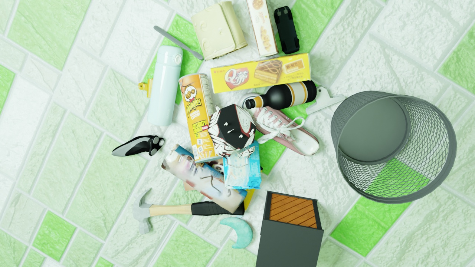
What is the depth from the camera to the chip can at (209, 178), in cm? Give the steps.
Opposite edges: (167, 154), (240, 204)
Real size across the line of sight: about 23.0 cm
Size in pixels = sqrt((240 - 167)^2 + (204 - 154)^2) = 88 px
Focal length: about 340 px
Distance = focal length * real size / size in pixels = 340 * 23.0 / 88 = 88.9 cm
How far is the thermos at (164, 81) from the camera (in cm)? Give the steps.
Opposite edges: (172, 46), (158, 125)
Real size across the line of sight: about 21.1 cm
Size in pixels = sqrt((172 - 158)^2 + (125 - 46)^2) = 80 px
Distance = focal length * real size / size in pixels = 340 * 21.1 / 80 = 89.7 cm
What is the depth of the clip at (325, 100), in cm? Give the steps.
Opposite edges: (305, 111), (344, 95)
Real size across the line of sight: about 10.6 cm
Size in pixels = sqrt((344 - 305)^2 + (111 - 95)^2) = 42 px
Distance = focal length * real size / size in pixels = 340 * 10.6 / 42 = 85.8 cm
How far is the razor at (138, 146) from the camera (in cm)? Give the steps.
Opposite edges: (115, 148), (161, 146)
Real size across the line of sight: about 13.0 cm
Size in pixels = sqrt((161 - 115)^2 + (148 - 146)^2) = 46 px
Distance = focal length * real size / size in pixels = 340 * 13.0 / 46 = 96.1 cm
